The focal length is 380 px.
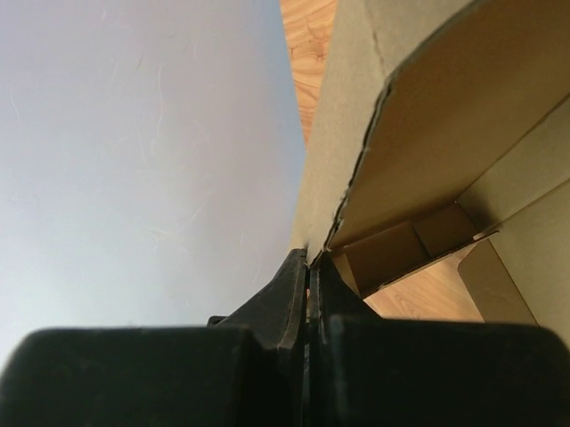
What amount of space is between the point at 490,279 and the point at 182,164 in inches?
17.72

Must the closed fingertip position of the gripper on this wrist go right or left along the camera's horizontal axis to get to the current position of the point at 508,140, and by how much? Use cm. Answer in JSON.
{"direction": "right", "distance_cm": 10.8}

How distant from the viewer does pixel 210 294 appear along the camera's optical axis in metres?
0.657

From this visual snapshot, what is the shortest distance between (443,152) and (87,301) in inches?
23.68

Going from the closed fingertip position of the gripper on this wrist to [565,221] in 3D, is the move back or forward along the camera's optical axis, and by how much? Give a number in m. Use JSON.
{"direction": "forward", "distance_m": 0.038}

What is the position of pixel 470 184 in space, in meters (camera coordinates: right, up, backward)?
(0.114, 0.018, -0.228)

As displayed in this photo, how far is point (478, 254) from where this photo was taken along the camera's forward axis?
24.8cm

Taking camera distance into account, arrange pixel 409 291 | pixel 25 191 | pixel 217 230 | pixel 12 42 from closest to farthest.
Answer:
pixel 409 291, pixel 12 42, pixel 25 191, pixel 217 230

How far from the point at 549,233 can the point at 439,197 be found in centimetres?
6.1

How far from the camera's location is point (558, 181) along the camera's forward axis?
0.183m

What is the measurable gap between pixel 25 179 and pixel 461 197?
0.537 meters

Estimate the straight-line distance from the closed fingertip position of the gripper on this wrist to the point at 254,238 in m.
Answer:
0.497

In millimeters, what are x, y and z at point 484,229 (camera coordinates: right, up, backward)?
(131, -10, -244)

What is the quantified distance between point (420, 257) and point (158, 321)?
528 millimetres

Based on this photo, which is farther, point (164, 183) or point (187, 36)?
point (164, 183)

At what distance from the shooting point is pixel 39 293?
57.7 cm

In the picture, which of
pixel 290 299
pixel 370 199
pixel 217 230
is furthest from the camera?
pixel 217 230

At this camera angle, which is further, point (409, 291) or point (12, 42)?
point (12, 42)

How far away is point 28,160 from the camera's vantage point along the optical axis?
51.5 cm

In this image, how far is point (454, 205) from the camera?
0.816 feet

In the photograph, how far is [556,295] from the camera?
0.204 metres

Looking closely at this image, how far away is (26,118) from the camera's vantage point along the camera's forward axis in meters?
0.498

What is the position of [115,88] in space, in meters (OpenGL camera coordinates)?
(-0.222, 0.165, -0.513)

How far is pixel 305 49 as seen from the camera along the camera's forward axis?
0.446 m

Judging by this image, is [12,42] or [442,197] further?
[12,42]

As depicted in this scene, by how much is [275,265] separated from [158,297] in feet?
0.652

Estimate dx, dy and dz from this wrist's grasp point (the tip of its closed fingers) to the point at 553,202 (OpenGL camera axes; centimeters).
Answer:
(13.8, 2.3, -4.1)
